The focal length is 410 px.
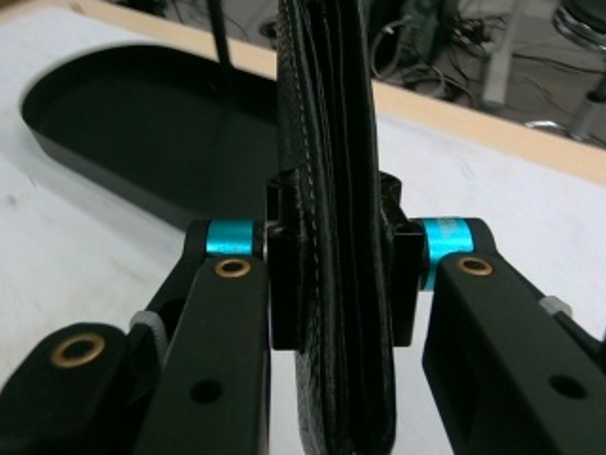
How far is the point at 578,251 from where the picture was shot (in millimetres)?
268

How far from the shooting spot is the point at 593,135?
1.34m

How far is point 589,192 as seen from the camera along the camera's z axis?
30.3 cm

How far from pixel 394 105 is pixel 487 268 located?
34.8 centimetres

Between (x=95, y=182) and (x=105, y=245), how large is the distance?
6.5cm

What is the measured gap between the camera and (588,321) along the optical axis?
0.24 meters

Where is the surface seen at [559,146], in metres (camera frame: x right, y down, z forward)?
(0.214, -0.067, 0.345)

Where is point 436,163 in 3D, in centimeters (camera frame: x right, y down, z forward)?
(10.5, -5.0, 32.4)

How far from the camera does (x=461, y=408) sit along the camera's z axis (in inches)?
2.73

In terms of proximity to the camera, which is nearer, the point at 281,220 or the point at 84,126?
the point at 281,220

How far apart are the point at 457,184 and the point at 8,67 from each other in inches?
18.96

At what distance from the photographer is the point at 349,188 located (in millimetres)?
84

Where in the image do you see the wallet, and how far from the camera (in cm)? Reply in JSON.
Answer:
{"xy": [332, 190], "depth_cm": 8.4}

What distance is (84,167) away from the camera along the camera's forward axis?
30.4cm

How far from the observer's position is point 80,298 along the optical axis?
0.818 feet

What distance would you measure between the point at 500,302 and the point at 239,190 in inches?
9.82

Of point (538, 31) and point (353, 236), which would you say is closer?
point (353, 236)

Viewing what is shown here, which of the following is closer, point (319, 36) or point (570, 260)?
point (319, 36)
